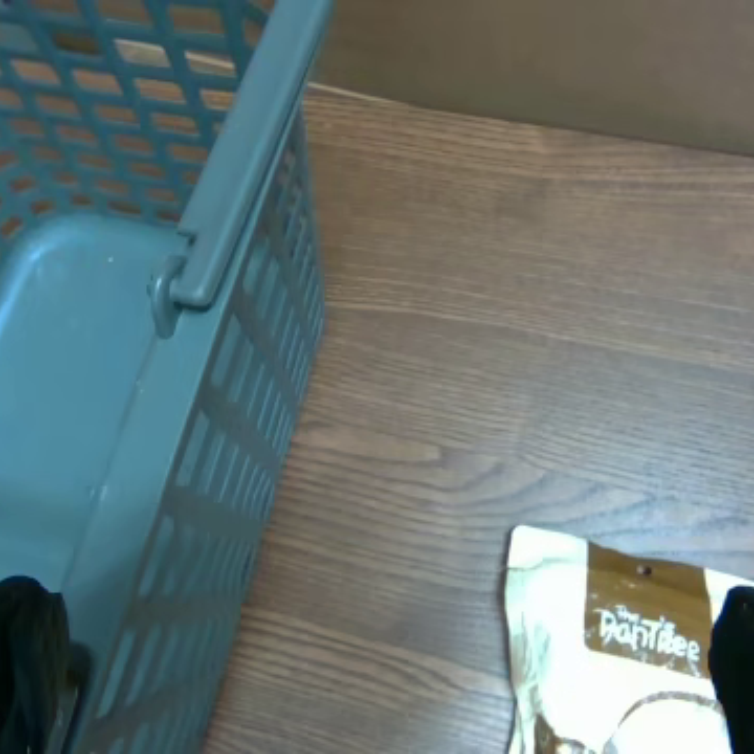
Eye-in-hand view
To line the gripper up with the packet located at column 610, row 610, it needs to move 12.6 centimetres to the right.
The packet located at column 610, row 610 sits 36.8 centimetres from the camera.
